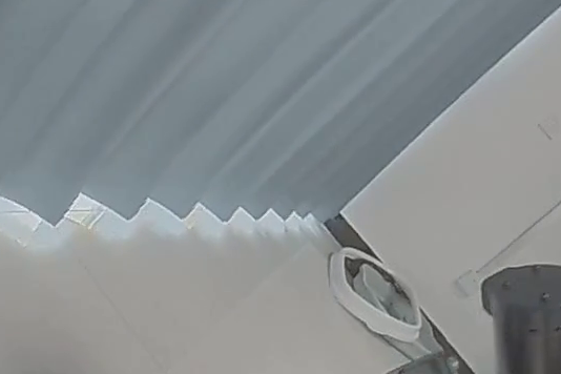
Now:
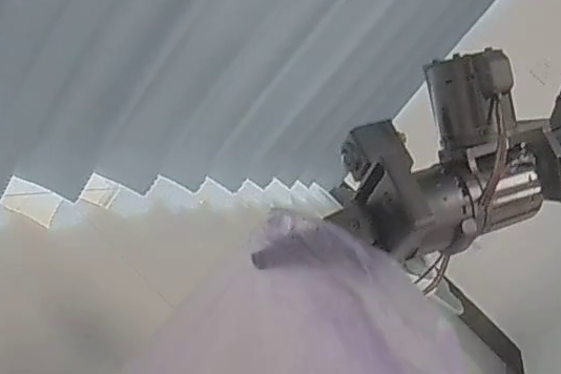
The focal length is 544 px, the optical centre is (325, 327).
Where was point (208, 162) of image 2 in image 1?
[200, 189]
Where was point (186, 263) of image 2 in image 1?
[165, 295]
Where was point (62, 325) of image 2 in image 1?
[29, 358]
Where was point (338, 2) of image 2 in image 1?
[351, 44]
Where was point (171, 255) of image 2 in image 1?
[151, 286]
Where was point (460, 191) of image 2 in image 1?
moved
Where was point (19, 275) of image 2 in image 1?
out of view
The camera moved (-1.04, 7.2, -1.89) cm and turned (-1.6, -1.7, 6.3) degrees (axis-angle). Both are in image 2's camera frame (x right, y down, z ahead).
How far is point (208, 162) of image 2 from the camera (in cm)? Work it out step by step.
In image 1: (200, 189)
Lens distortion: too large to triangulate
Depth ~ 122.1 cm
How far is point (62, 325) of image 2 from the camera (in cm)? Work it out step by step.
In image 1: (29, 358)
Lens distortion: too large to triangulate
Depth ~ 74.5 cm
